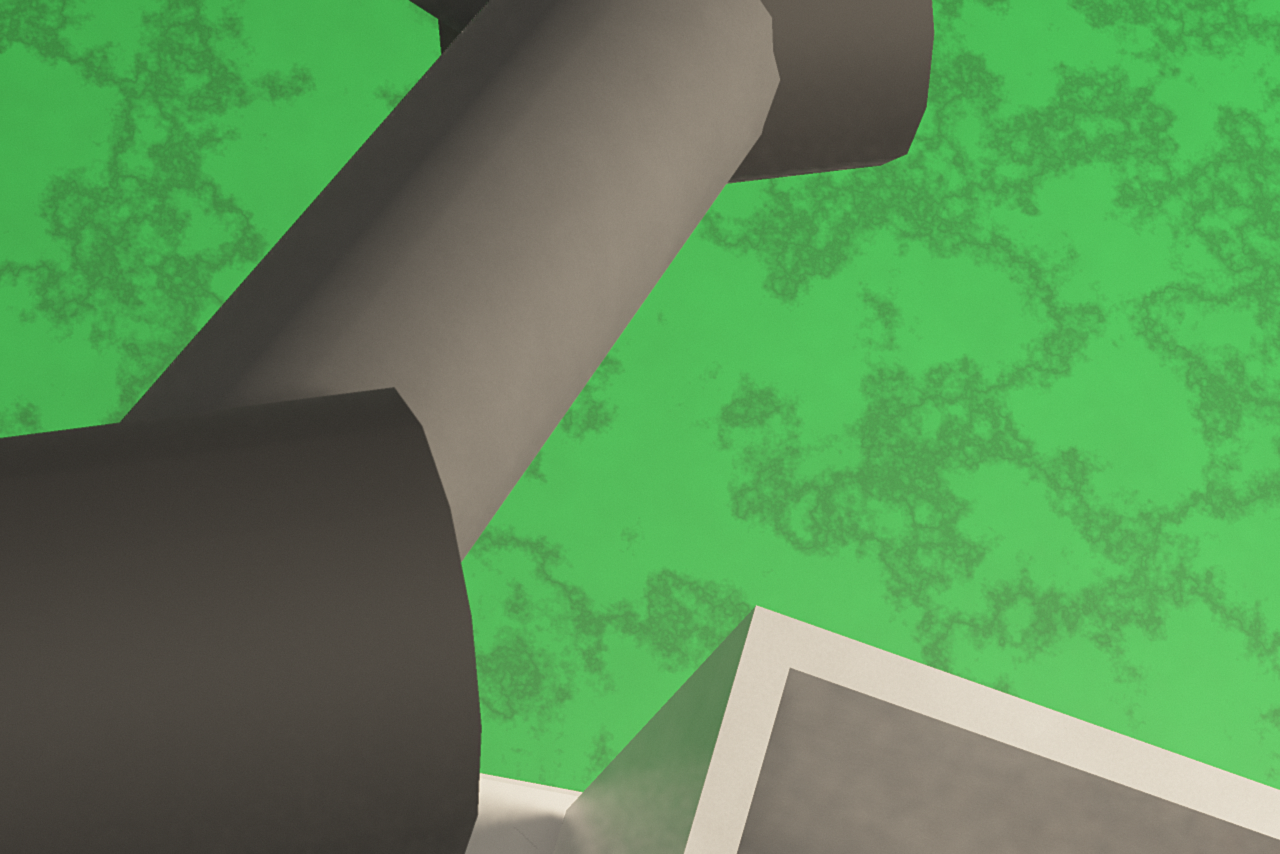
direct distance the spot at pixel (1114, 40)–the spot at pixel (129, 47) (m) ... 0.530
distance camera to the spot at pixel (1018, 171) (m) ... 2.307
camera distance difference the spot at pixel (1114, 40) vs the spot at pixel (975, 845) (m) ... 1.200
far object the spot at pixel (129, 47) vs the spot at pixel (953, 820) ... spot at pixel (129, 47)
the spot at pixel (760, 837) distance from lens (m) ... 1.191
the spot at pixel (842, 155) distance from lens (m) ... 0.985
